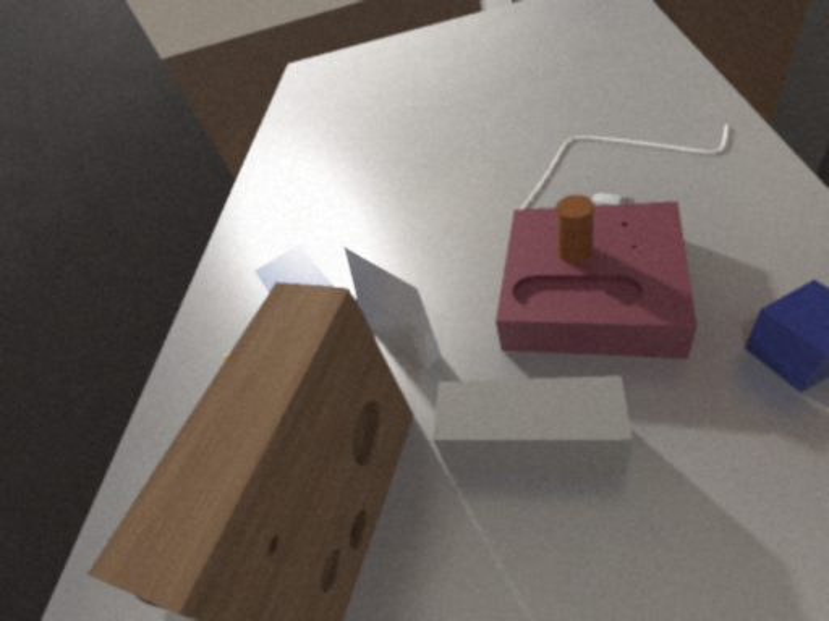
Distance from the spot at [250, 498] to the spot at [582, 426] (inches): 7.4 inches
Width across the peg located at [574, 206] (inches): 1.1 inches
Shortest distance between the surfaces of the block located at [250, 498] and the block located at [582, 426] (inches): 1.2 inches
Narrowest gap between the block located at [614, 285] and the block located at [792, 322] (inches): 1.5 inches
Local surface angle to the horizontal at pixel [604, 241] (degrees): 0°
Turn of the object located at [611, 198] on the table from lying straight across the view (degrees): 31°
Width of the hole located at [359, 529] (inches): 1.0 inches
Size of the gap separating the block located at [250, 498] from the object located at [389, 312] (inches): 1.7 inches
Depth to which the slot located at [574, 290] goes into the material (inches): 0.3 inches
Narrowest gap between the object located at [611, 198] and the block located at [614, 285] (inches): 1.5 inches
